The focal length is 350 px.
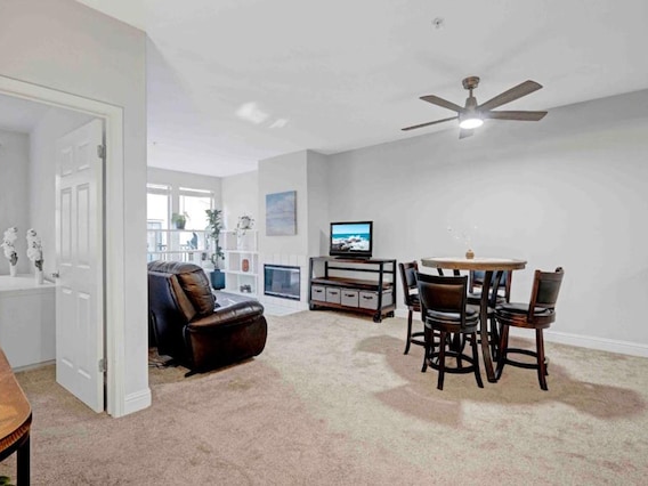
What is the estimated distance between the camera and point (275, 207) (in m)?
6.33

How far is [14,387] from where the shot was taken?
1101 millimetres

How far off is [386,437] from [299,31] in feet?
9.31

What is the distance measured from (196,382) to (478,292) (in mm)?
3086

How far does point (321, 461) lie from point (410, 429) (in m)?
0.65

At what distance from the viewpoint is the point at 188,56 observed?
2.89m

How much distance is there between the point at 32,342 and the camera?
3174 millimetres

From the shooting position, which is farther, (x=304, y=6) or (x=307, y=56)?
(x=307, y=56)

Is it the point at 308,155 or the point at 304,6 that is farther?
the point at 308,155

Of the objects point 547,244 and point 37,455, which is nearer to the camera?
point 37,455

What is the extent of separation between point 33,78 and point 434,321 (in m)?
3.15

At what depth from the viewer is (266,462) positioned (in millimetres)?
1866

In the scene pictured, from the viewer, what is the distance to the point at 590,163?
388cm

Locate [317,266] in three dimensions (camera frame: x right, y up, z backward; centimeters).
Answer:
(-11, -41, -607)

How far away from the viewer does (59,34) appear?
2058 mm

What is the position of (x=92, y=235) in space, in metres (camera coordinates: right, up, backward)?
(-1.55, 0.05, -2.32)

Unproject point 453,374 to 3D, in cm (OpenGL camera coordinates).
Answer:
(114, -116, -309)

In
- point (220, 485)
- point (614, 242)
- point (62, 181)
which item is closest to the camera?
point (220, 485)

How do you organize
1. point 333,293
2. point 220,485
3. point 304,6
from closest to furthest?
1. point 220,485
2. point 304,6
3. point 333,293

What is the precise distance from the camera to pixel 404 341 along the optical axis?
4.07 meters

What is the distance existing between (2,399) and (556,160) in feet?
16.2

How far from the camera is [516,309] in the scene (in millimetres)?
2925

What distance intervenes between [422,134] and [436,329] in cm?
326
